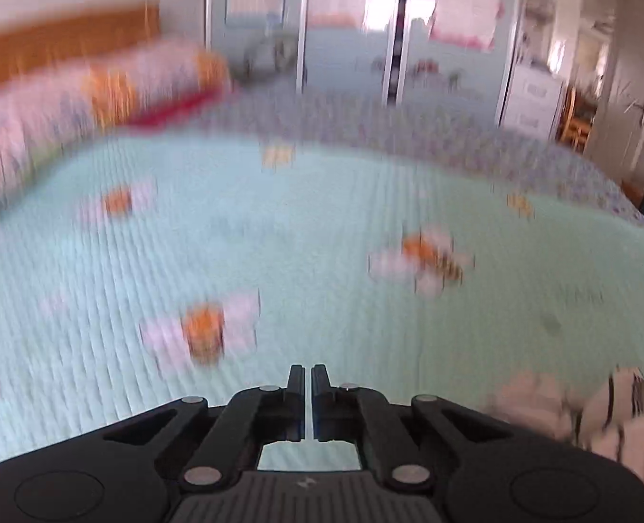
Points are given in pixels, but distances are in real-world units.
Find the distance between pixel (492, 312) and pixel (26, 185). 96.8 centimeters.
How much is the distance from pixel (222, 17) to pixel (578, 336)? 260.7 centimeters.
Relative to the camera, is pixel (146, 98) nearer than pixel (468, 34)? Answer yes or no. Yes.
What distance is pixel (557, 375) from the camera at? 35.4 centimeters.
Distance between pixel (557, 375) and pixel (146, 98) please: 122.1 centimeters.
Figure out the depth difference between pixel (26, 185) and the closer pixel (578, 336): 19.2 centimeters.
